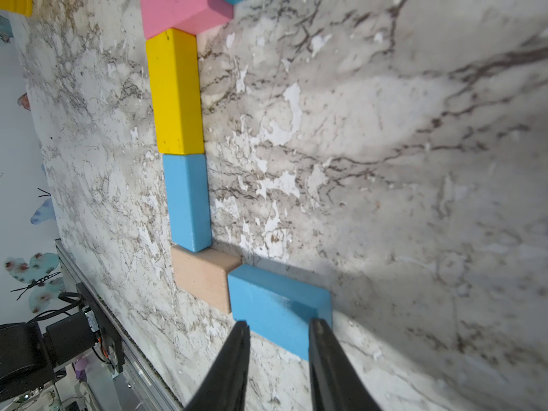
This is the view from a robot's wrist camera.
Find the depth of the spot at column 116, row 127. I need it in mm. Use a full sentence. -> The depth of the spot at column 116, row 127 is 221 mm.
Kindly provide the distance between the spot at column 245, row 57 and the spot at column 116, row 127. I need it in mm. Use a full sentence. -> The distance from the spot at column 245, row 57 to the spot at column 116, row 127 is 177 mm.
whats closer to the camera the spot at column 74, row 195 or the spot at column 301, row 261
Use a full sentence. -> Comparing the spot at column 74, row 195 and the spot at column 301, row 261, the smaller distance from the camera belongs to the spot at column 301, row 261.
